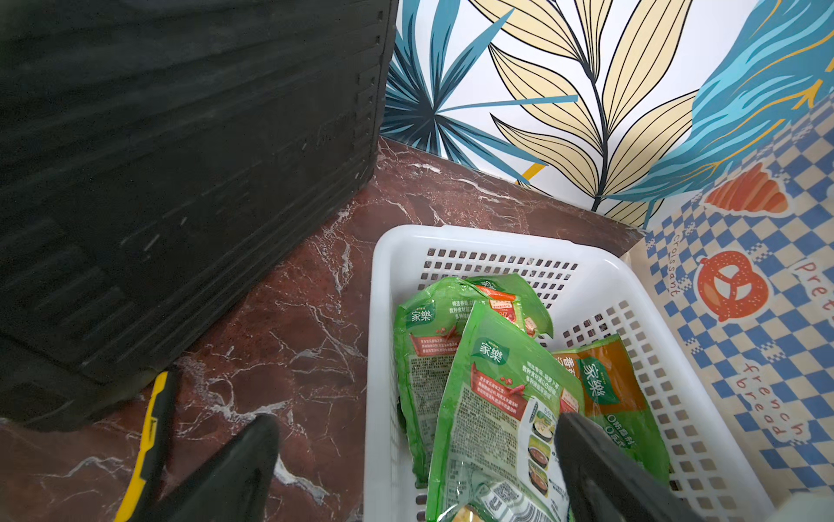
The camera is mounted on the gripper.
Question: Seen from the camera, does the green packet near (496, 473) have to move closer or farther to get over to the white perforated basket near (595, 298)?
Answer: farther

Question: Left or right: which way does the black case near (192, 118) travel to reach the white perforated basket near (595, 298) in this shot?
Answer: right

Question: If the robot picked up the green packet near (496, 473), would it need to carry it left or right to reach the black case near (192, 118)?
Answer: left

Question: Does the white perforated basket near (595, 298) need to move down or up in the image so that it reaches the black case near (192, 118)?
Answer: up

